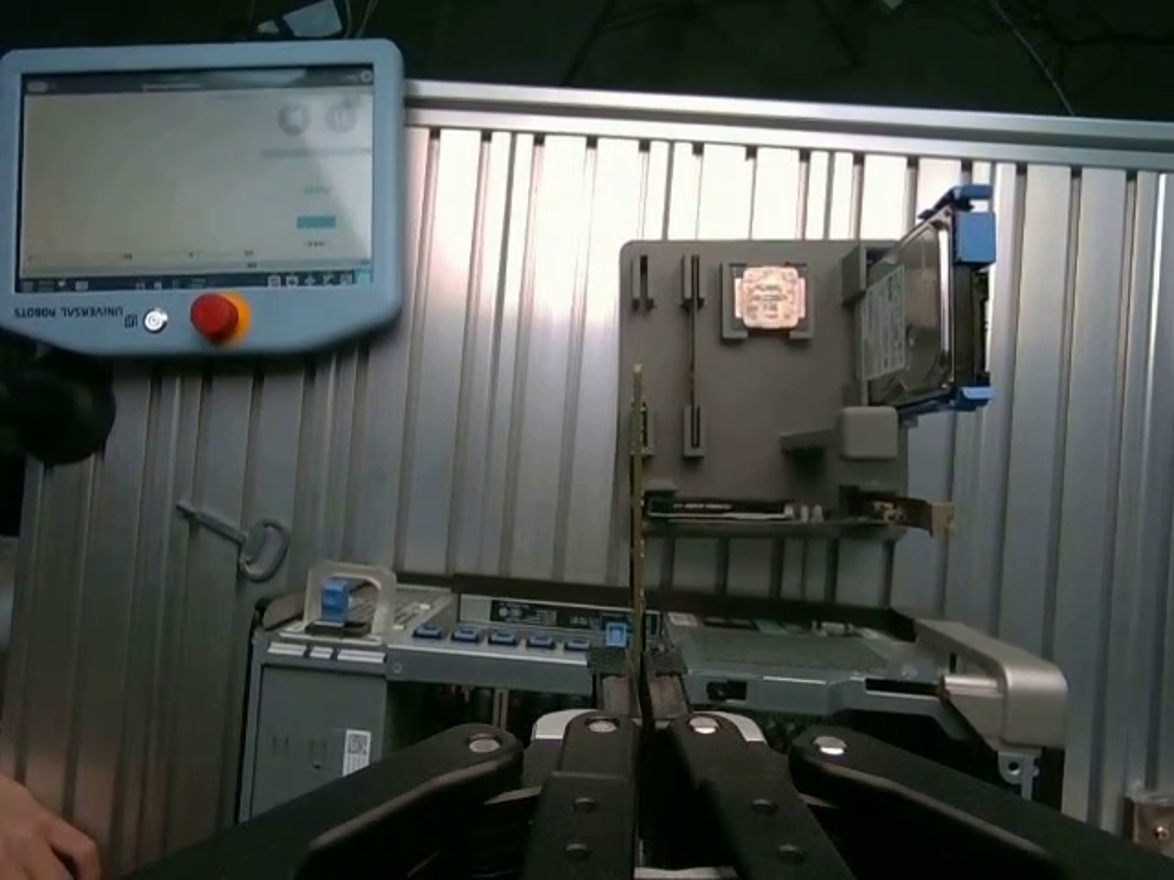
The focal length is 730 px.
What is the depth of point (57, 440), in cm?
54.2
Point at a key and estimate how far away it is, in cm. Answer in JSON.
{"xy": [241, 536], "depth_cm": 53.9}
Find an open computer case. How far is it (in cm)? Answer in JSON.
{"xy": [734, 649], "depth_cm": 41.8}
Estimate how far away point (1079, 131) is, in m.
0.530
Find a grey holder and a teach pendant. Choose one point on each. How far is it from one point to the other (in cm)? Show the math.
Grey holder: at (734, 422), depth ≈ 52.3 cm
Teach pendant: at (186, 184), depth ≈ 52.1 cm
Offset in the image plane ≈ 43.5 cm
Depth offset = 52.3 − 52.1 = 0.2 cm
Straight-line distance = √(offset in the image plane² + depth offset²) = √(43.5² + 0.2²) = 43.5 cm
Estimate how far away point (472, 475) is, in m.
0.536
